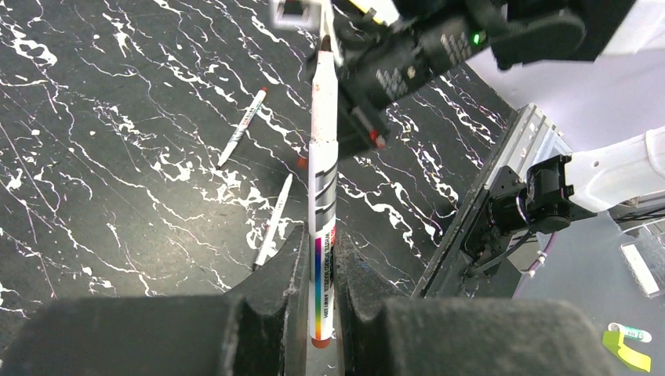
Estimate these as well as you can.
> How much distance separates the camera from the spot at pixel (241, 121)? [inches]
17.0 in
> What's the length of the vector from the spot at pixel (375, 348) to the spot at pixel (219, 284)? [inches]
14.0 in
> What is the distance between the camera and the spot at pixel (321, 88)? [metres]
0.105 m
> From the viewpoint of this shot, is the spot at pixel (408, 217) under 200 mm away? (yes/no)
no
